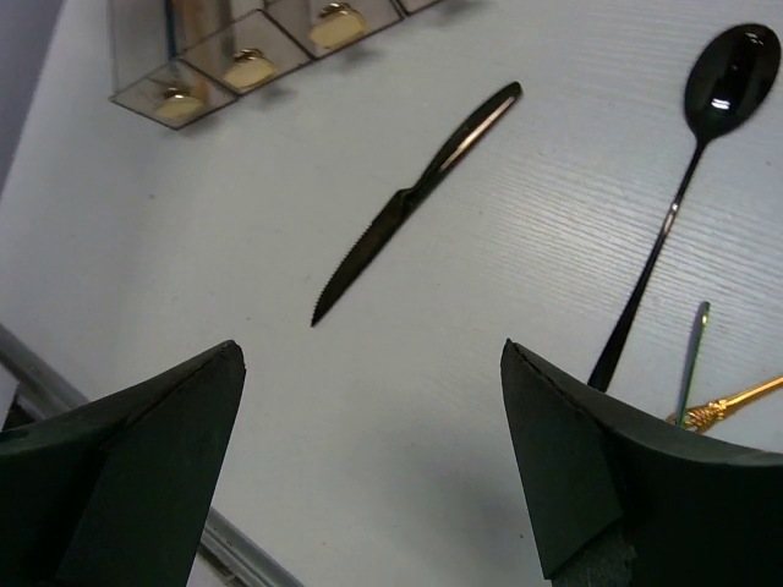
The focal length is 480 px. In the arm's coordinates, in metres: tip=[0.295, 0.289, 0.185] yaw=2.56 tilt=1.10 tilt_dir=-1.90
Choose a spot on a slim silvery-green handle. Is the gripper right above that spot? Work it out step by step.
Slim silvery-green handle: pixel (691, 355)
Where the gripper would land: (498, 364)
Error right in the image ≈ 0.104 m
Error up in the image ≈ 0.005 m
Image right, in the arm's axes = (cos(yaw), sin(yaw)) = (cos(2.56), sin(2.56)) = (-0.836, 0.549)
Image up, in the arm's axes = (-sin(yaw), cos(yaw)) = (-0.549, -0.836)
Move = error right * image right + error up * image up = 0.104 * (-0.836, 0.549) + 0.005 * (-0.549, -0.836) = (-0.090, 0.053) m
New position = tip + move = (0.295, 0.289) + (-0.090, 0.053) = (0.205, 0.342) m
Distance to move = sqrt((-0.090)^2 + 0.053^2) = 0.104 m
Lined up (within 0.02 m)? 0.104 >= 0.02, so no
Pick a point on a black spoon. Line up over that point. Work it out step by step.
Black spoon: pixel (685, 184)
Where the gripper would land: (498, 364)
Error right in the image ≈ 0.108 m
Error up in the image ≈ 0.098 m
Image right, in the arm's axes = (cos(yaw), sin(yaw)) = (cos(2.56), sin(2.56)) = (-0.836, 0.549)
Image up, in the arm's axes = (-sin(yaw), cos(yaw)) = (-0.549, -0.836)
Move = error right * image right + error up * image up = 0.108 * (-0.836, 0.549) + 0.098 * (-0.549, -0.836) = (-0.144, -0.023) m
New position = tip + move = (0.295, 0.289) + (-0.144, -0.023) = (0.151, 0.266) m
Distance to move = sqrt((-0.144)^2 + (-0.023)^2) = 0.146 m
Already lined up (within 0.02 m)? 0.146 >= 0.02, so no
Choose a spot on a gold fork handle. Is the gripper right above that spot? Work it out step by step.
Gold fork handle: pixel (734, 401)
Where the gripper would land: (498, 364)
Error right in the image ≈ 0.122 m
Error up in the image ≈ -0.019 m
Image right, in the arm's axes = (cos(yaw), sin(yaw)) = (cos(2.56), sin(2.56)) = (-0.836, 0.549)
Image up, in the arm's axes = (-sin(yaw), cos(yaw)) = (-0.549, -0.836)
Move = error right * image right + error up * image up = 0.122 * (-0.836, 0.549) + (-0.019) * (-0.549, -0.836) = (-0.092, 0.083) m
New position = tip + move = (0.295, 0.289) + (-0.092, 0.083) = (0.203, 0.372) m
Distance to move = sqrt((-0.092)^2 + 0.083^2) = 0.124 m
Lined up (within 0.02 m)? 0.124 >= 0.02, so no
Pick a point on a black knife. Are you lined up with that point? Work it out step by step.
Black knife: pixel (410, 202)
Where the gripper would land: (498, 364)
Error right in the image ≈ -0.057 m
Error up in the image ≈ 0.111 m
Image right, in the arm's axes = (cos(yaw), sin(yaw)) = (cos(2.56), sin(2.56)) = (-0.836, 0.549)
Image up, in the arm's axes = (-sin(yaw), cos(yaw)) = (-0.549, -0.836)
Move = error right * image right + error up * image up = -0.057 * (-0.836, 0.549) + 0.111 * (-0.549, -0.836) = (-0.013, -0.124) m
New position = tip + move = (0.295, 0.289) + (-0.013, -0.124) = (0.282, 0.165) m
Distance to move = sqrt((-0.013)^2 + (-0.124)^2) = 0.125 m
Lined up (within 0.02 m)? 0.125 >= 0.02, so no
